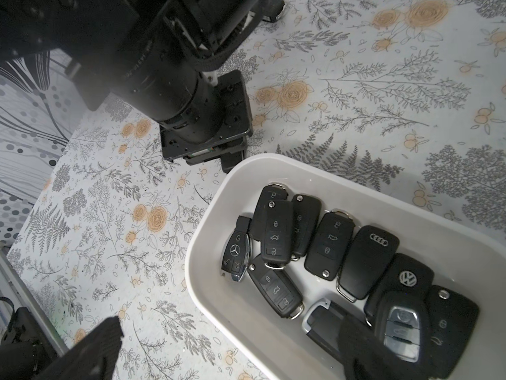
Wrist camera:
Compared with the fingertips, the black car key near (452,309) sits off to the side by 180 mm right.
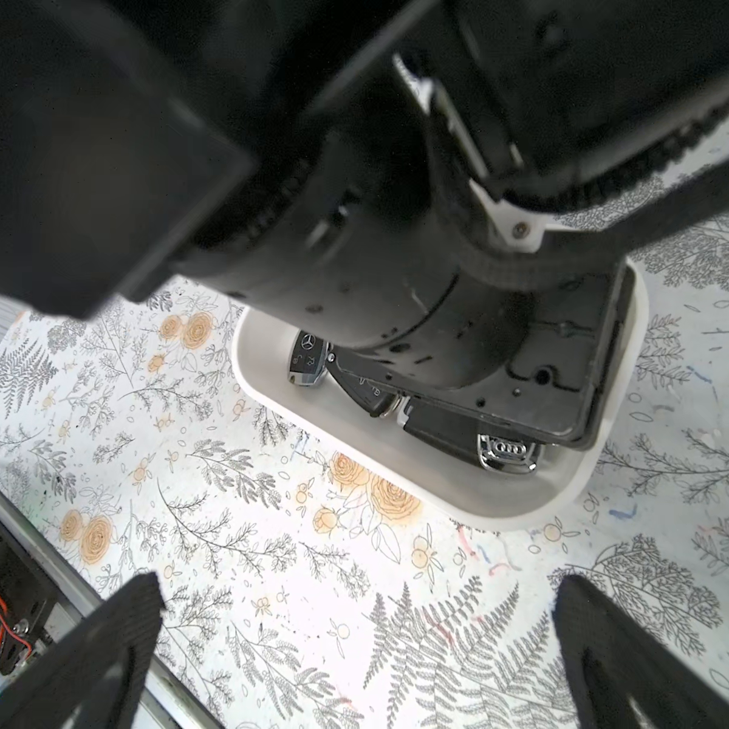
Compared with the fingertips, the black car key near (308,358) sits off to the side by 42 mm left.
